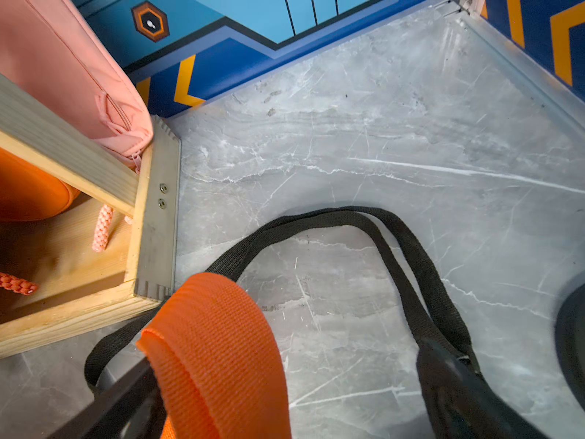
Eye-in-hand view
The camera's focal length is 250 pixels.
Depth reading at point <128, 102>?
29.4cm
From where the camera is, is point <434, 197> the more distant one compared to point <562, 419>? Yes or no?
yes
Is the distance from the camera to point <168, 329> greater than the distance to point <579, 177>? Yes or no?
no
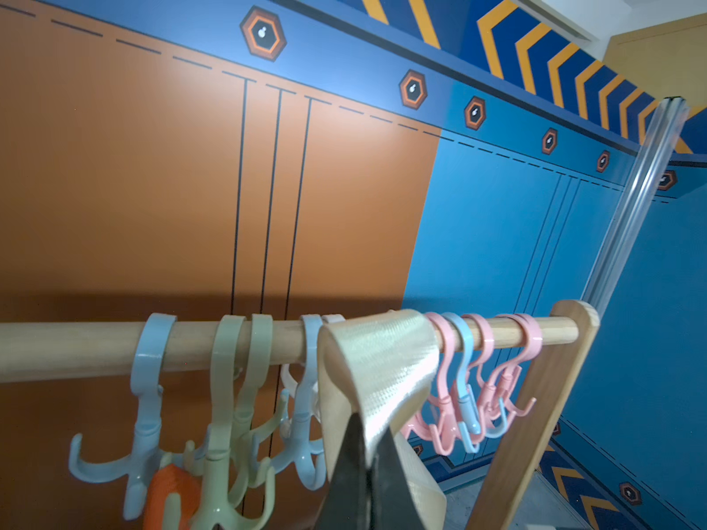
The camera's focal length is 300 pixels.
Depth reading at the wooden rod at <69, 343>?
16.6cm
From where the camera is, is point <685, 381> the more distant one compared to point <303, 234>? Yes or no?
yes
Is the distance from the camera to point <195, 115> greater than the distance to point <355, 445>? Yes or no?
yes
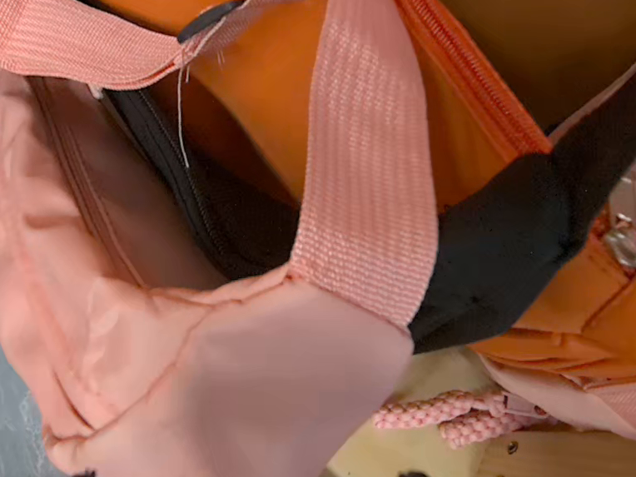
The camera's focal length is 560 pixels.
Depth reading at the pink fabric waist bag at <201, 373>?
12.8cm
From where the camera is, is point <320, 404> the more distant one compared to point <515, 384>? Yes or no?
no
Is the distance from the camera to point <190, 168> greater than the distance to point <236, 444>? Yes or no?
yes
